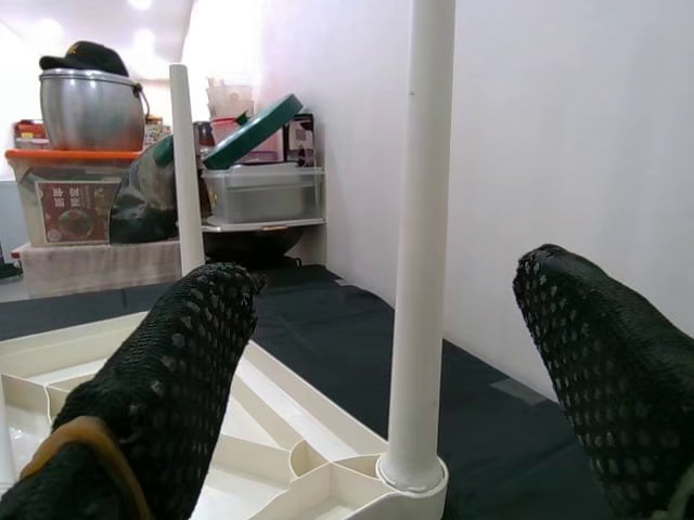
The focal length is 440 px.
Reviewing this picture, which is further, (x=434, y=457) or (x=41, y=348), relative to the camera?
(x=41, y=348)

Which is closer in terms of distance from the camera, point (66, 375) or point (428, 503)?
point (428, 503)

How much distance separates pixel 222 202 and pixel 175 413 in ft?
3.41

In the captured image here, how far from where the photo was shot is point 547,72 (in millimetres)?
515

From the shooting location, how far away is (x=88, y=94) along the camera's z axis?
48.73 inches

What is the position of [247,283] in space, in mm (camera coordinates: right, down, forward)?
(-22, 7, 96)

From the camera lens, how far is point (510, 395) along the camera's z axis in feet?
1.70

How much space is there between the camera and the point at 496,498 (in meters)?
0.36

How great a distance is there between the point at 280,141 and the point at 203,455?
114.3 cm

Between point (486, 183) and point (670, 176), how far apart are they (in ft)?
0.75

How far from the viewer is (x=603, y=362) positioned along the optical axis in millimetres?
69

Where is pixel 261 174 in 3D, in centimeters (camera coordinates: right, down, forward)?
(-20.5, -18.4, 104.5)

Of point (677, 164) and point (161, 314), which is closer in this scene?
point (161, 314)

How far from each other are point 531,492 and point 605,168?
0.33m

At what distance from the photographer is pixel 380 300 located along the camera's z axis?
82.5cm

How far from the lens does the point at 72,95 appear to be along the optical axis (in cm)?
123.0

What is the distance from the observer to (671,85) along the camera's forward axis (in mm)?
401

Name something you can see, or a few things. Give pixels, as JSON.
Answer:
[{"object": "metal pot", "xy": [91, 107]}]
